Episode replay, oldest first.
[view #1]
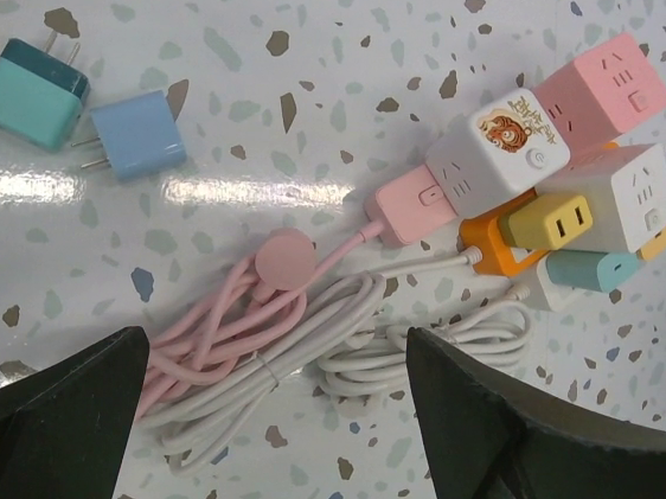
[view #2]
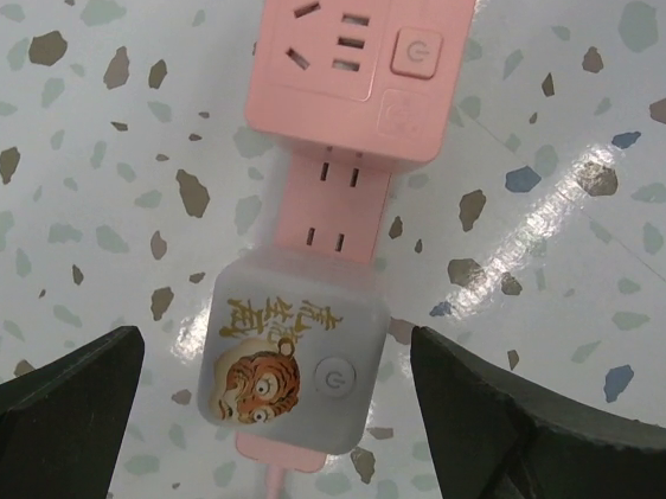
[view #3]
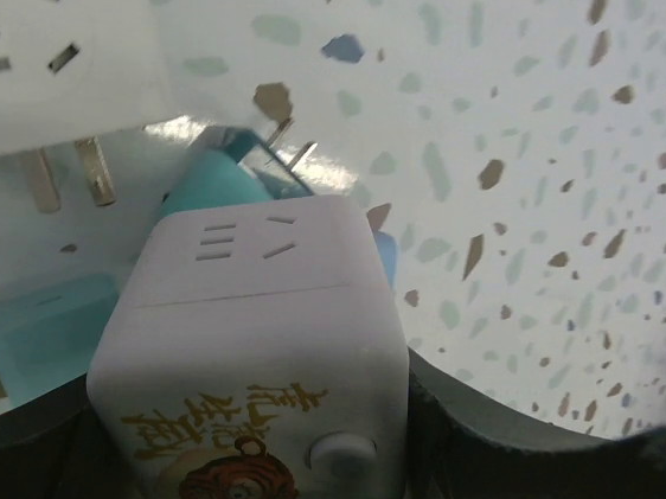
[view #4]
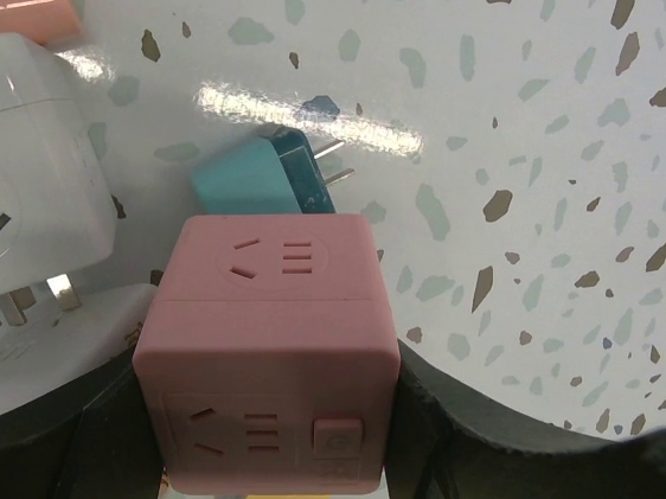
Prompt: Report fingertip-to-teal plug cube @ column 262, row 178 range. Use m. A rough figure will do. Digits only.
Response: 0.06

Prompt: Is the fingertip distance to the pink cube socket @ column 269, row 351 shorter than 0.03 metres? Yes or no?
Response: No.

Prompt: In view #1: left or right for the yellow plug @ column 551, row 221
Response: right

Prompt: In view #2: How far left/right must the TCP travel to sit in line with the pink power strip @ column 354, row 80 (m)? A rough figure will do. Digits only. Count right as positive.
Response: 0.02

